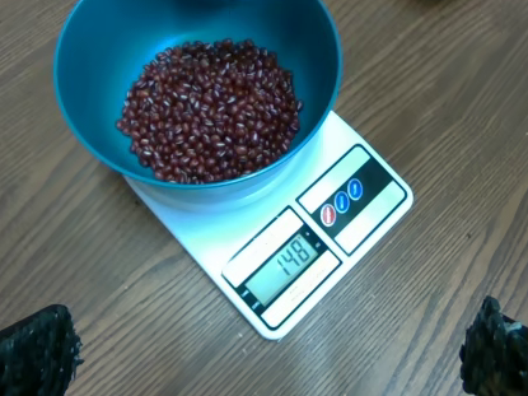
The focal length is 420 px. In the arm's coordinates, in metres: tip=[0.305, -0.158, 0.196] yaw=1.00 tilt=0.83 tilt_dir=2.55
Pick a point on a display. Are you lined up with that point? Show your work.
Display: pixel (290, 260)
Where the gripper would land, going straight down: (267, 339)
Gap right in the image: about 0.015 m
Gap up in the image: about 0.052 m
Image right, in the arm's axes = (cos(yaw), sin(yaw)) = (cos(1.00), sin(1.00)) = (0.540, 0.841)
Image up, in the arm's axes = (-sin(yaw), cos(yaw)) = (-0.841, 0.540)
Move = gap right * image right + gap up * image up = 0.015 * (0.540, 0.841) + 0.052 * (-0.841, 0.540) = (-0.036, 0.041) m
Target = tip + move = (0.305, -0.158) + (-0.036, 0.041) = (0.269, -0.117) m
Length of the move = sqrt((-0.036)^2 + 0.041^2) = 0.055 m
Lined up (within 0.02 m)? 0.055 >= 0.02, so no
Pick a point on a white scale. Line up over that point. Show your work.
White scale: pixel (275, 238)
Where the gripper would land, going straight down: (267, 339)
Gap right in the image: about 0.004 m
Gap up in the image: about 0.067 m
Image right, in the arm's axes = (cos(yaw), sin(yaw)) = (cos(1.00), sin(1.00)) = (0.540, 0.841)
Image up, in the arm's axes = (-sin(yaw), cos(yaw)) = (-0.841, 0.540)
Move = gap right * image right + gap up * image up = 0.004 * (0.540, 0.841) + 0.067 * (-0.841, 0.540) = (-0.054, 0.040) m
Target = tip + move = (0.305, -0.158) + (-0.054, 0.040) = (0.251, -0.118) m
Length of the move = sqrt((-0.054)^2 + 0.040^2) = 0.067 m
Lined up already (within 0.02 m)? 0.067 >= 0.02, so no
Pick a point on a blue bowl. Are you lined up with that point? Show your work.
Blue bowl: pixel (140, 14)
Where the gripper would land, going straight down: (267, 339)
Gap right in the image: about -0.093 m
Gap up in the image: about 0.209 m
Image right, in the arm's axes = (cos(yaw), sin(yaw)) = (cos(1.00), sin(1.00)) = (0.540, 0.841)
Image up, in the arm's axes = (-sin(yaw), cos(yaw)) = (-0.841, 0.540)
Move = gap right * image right + gap up * image up = -0.093 * (0.540, 0.841) + 0.209 * (-0.841, 0.540) = (-0.226, 0.035) m
Target = tip + move = (0.305, -0.158) + (-0.226, 0.035) = (0.079, -0.123) m
Length of the move = sqrt((-0.226)^2 + 0.035^2) = 0.229 m
Lined up (within 0.02 m)? 0.229 >= 0.02, so no
